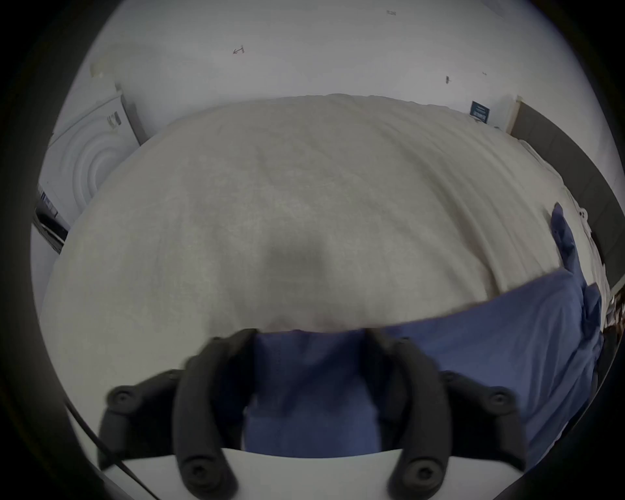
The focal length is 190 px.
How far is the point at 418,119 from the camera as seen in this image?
35.1 cm

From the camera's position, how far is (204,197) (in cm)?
17.7

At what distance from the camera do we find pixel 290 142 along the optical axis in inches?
9.36

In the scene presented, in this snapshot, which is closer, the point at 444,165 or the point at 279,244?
the point at 279,244

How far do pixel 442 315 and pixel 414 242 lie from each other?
62mm

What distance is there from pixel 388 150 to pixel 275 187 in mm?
169

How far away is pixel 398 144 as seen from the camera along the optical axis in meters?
0.237

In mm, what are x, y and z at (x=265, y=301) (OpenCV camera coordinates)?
(-31, 33, 115)

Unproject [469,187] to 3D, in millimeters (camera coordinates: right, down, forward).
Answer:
(212, -86, 181)

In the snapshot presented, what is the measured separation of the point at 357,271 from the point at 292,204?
0.271ft

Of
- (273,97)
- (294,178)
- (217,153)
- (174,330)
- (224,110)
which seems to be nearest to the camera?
(174,330)

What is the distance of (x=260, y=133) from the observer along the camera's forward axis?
0.884 ft

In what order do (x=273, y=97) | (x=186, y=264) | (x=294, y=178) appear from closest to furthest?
(x=186, y=264) < (x=294, y=178) < (x=273, y=97)

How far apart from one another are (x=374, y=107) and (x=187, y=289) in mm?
583

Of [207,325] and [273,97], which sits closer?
[207,325]

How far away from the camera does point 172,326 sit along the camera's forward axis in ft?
0.341

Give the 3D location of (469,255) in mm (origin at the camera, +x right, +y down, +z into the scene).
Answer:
(139, 4, 126)

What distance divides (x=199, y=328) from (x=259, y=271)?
6.0 centimetres

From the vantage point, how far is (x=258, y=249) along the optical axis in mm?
137

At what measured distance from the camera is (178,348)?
0.314 ft

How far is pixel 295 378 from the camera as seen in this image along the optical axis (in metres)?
0.092

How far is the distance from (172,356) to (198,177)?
0.211 meters
